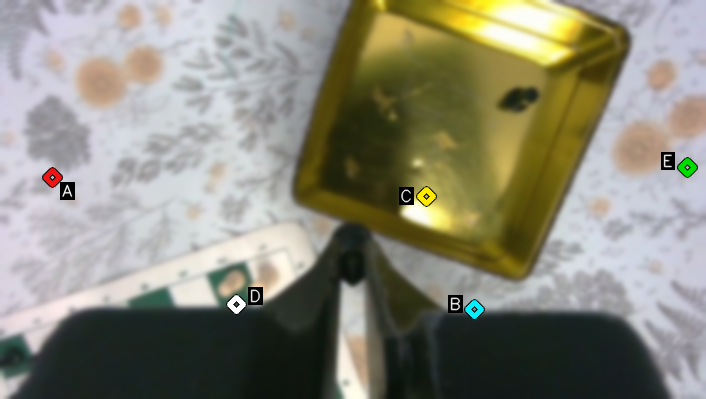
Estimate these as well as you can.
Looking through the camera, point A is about 12 in away.
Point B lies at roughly 12 in from the camera.
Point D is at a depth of 12 in.
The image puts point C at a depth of 11 in.
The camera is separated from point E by 11 in.
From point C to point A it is 12 in.
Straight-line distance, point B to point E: 8 in.
